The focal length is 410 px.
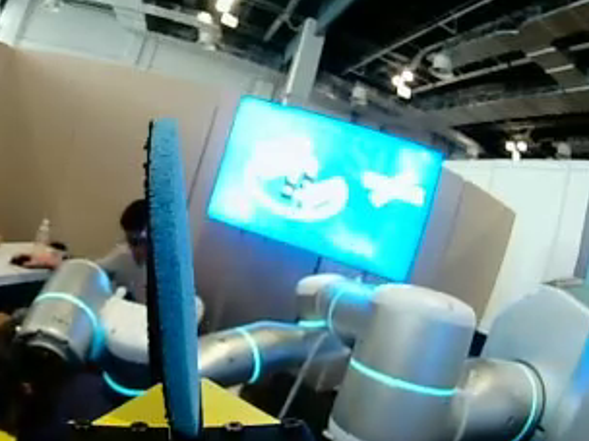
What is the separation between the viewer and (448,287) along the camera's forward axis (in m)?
2.58

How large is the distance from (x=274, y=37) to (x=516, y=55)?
414.4cm

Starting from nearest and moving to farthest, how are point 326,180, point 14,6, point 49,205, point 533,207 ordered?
point 326,180 → point 49,205 → point 533,207 → point 14,6

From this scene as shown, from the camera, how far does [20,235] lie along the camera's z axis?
2.14 metres

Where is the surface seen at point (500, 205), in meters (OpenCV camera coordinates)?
(1.553, -0.106, 2.776)

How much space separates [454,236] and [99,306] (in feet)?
7.90

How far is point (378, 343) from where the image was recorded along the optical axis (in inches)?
14.88

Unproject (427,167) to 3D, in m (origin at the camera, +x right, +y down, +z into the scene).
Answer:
(0.634, -0.244, 1.855)

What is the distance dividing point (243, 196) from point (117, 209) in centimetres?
78.7

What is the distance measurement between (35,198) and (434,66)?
5.89 meters

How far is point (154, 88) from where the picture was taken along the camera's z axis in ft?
7.23

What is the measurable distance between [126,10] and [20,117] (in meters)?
4.93

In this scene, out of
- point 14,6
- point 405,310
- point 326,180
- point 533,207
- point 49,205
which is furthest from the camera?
point 14,6

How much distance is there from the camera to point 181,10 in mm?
6050

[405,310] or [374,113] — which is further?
[374,113]

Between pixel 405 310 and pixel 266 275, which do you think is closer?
pixel 405 310

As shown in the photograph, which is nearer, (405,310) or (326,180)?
(405,310)

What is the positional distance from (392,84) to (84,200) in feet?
21.03

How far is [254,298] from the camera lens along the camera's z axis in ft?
7.26

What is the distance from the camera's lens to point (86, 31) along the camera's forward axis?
6168 mm

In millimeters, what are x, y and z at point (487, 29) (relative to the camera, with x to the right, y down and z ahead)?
(2764, -2487, 4701)

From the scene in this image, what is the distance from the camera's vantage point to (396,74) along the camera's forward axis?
6.95 metres

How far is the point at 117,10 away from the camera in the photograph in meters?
5.89
